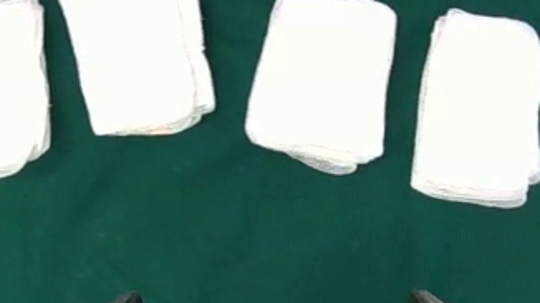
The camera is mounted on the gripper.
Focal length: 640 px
### Judging by the image, how wide do you think the cloth at (477,146) is?
I'd estimate 5.0 centimetres.

### Along its longest axis, how long is the cloth at (477,146)?
Maybe 7.5 centimetres.

### Depth reading at the cloth at (477,146)?
25.9 centimetres, roughly.

